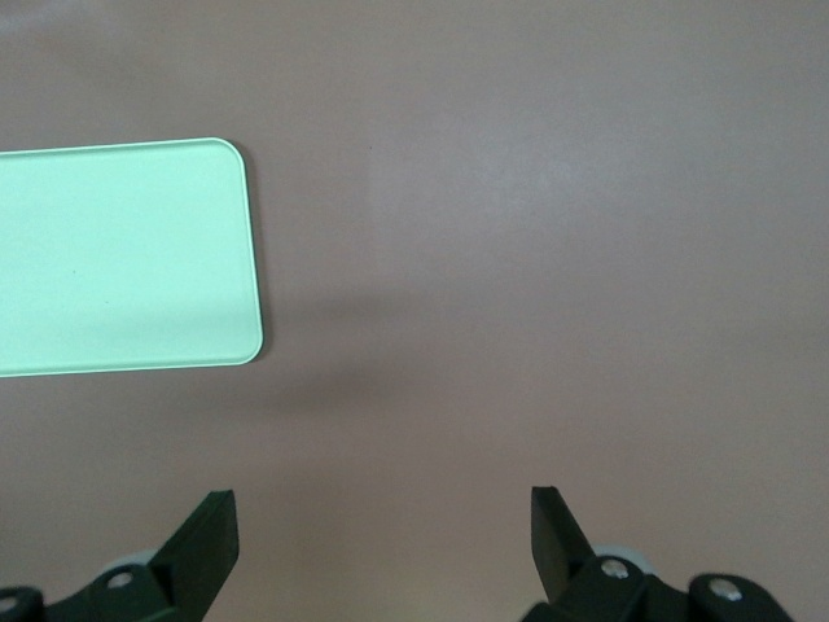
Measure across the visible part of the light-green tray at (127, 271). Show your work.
Physical span ~ 26.6 cm
Edges: (120, 146), (132, 368)
Apparent span = sqrt((132 - 120)**2 + (368 - 146)**2) = 222 px
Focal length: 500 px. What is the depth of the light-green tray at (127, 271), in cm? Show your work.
Depth = focal length * physical span / apparent span = 500 * 26.6 / 222 = 59.9 cm
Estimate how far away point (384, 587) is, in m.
0.659
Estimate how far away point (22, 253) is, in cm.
59.6
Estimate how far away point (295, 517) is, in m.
0.647
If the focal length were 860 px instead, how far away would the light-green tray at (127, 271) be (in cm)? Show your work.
Depth = focal length * physical span / apparent span = 860 * 26.6 / 222 = 103.0 cm
